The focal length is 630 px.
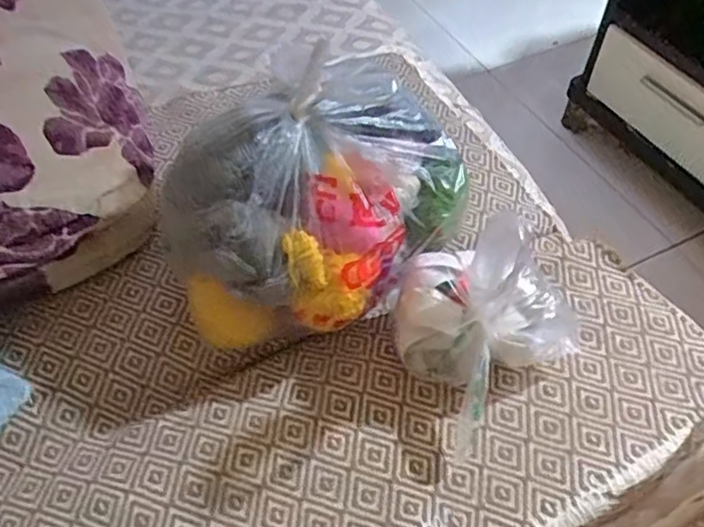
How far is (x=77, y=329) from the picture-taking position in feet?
1.89

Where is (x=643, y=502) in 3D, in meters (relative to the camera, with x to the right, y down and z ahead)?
(0.224, 0.183, 0.483)

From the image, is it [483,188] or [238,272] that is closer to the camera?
[238,272]

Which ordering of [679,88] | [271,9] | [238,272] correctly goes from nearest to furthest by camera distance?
1. [238,272]
2. [271,9]
3. [679,88]

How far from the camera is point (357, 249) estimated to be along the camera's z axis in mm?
523

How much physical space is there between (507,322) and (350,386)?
0.15 meters

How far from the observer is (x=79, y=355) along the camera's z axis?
56.1 cm

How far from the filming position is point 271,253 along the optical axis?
488mm

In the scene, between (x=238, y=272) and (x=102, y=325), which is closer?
(x=238, y=272)

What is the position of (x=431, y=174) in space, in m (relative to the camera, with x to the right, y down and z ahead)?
(0.074, -0.082, 0.580)

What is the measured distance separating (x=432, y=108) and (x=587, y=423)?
0.42 m

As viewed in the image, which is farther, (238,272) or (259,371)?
(259,371)

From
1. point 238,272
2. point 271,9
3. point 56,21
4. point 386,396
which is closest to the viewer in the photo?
point 238,272

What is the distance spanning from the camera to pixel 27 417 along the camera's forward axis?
1.739ft

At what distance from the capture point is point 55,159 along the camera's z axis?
56.1cm

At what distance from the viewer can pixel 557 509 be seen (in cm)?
48.0

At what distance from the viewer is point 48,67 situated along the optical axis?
62.9 centimetres

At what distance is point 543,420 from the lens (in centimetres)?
52.4

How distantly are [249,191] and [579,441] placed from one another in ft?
1.09

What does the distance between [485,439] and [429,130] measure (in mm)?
282

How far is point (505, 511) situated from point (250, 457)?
0.674 ft

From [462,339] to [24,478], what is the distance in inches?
14.76

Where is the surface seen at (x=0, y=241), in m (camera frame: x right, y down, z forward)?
(-0.291, -0.018, 0.522)
